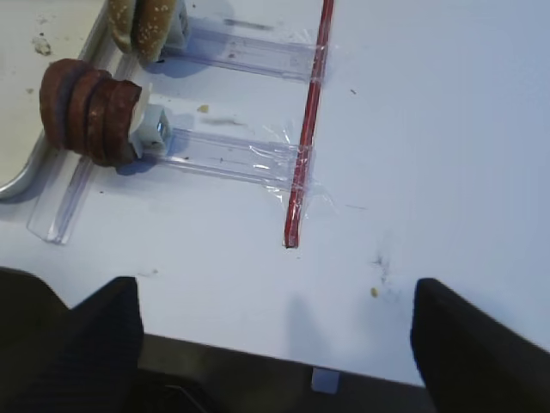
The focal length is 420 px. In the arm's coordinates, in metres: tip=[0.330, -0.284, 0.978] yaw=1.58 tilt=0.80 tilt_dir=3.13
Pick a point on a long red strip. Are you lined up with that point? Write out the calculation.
Long red strip: pixel (309, 120)
Spot straight below the gripper: (269, 350)
Offset right in the picture ≈ 0.034 m
Offset up in the picture ≈ 0.186 m
Picture right, in the arm's axes = (cos(yaw), sin(yaw)) = (cos(1.58), sin(1.58)) = (-0.009, 1.000)
Picture up, in the arm's axes = (-sin(yaw), cos(yaw)) = (-1.000, -0.009)
Move = offset right · picture right + offset up · picture up = 0.034 · (-0.009, 1.000) + 0.186 · (-1.000, -0.009) = (-0.186, 0.032) m
New position = tip + move = (0.330, -0.284) + (-0.186, 0.032) = (0.144, -0.252) m
Distance to move = √((-0.186)² + 0.032²) = 0.189 m
Lined up (within 0.02 m)? 0.189 ≥ 0.02, so no
